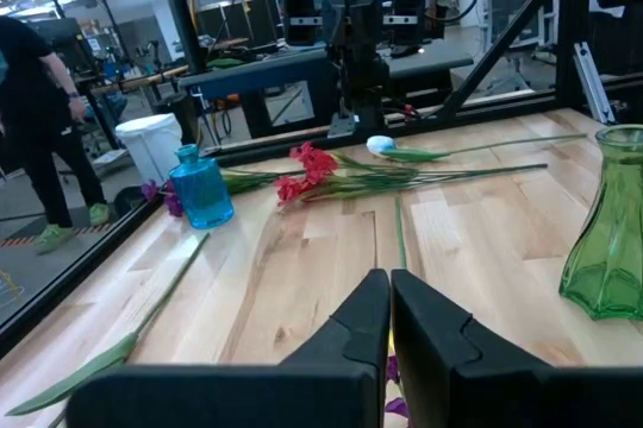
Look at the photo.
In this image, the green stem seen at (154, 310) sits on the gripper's left.
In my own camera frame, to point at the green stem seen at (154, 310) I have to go down.
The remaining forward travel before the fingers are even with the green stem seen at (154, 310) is 23 centimeters.
